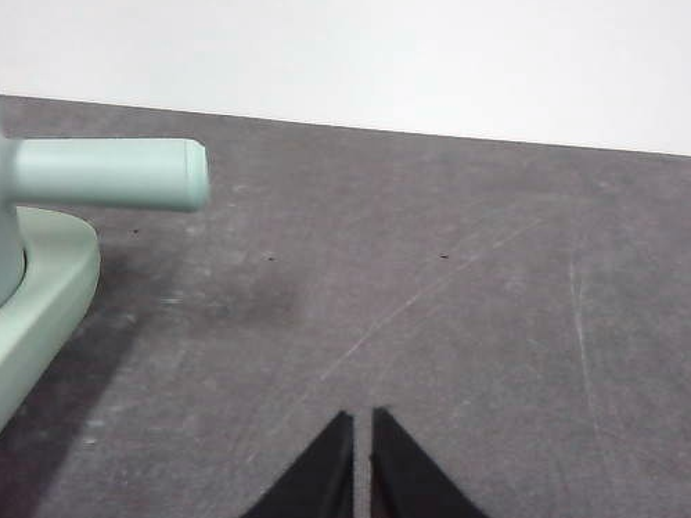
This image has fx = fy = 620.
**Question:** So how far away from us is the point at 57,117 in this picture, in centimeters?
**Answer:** 66.5 centimeters

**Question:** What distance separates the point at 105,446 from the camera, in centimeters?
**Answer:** 28.1 centimeters

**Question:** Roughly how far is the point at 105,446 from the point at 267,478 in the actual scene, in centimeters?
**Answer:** 7.5 centimeters

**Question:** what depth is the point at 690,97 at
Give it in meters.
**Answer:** 0.687 meters

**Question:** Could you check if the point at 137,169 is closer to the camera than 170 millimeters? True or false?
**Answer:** false

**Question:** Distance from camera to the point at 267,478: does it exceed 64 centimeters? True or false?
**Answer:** false

